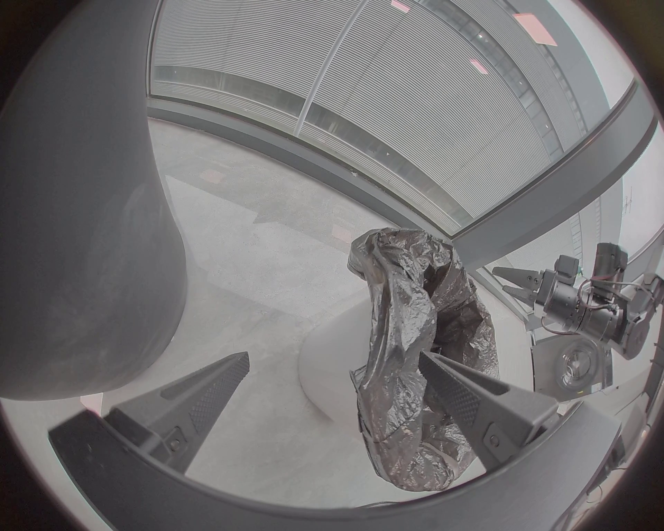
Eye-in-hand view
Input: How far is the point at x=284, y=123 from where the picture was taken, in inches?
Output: 17.2 in
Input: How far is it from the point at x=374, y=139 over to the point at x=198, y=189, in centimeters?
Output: 47.9 cm
